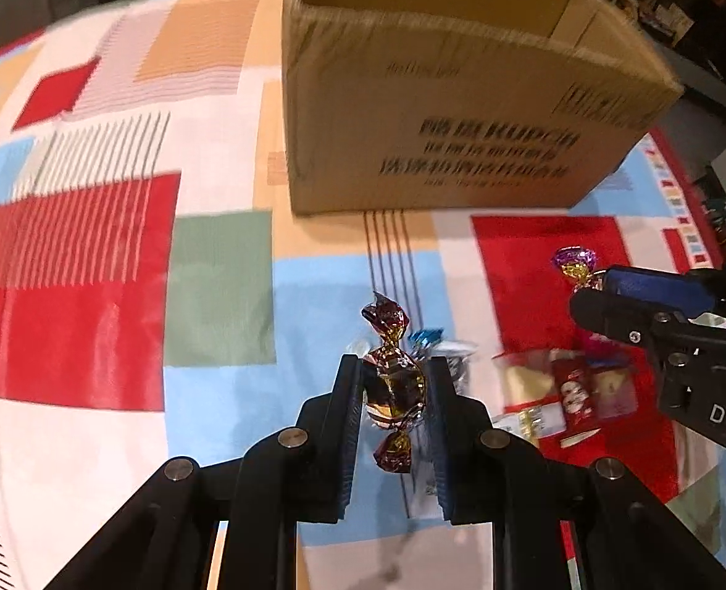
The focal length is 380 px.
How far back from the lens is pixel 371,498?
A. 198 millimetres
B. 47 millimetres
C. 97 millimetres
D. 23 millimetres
A

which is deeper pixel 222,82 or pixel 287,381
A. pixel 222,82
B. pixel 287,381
A

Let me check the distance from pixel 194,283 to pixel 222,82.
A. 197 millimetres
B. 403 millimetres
A

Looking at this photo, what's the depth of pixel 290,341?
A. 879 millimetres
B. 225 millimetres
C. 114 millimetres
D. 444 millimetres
B

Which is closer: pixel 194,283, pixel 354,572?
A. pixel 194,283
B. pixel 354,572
B

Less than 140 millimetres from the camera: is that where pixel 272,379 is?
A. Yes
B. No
B

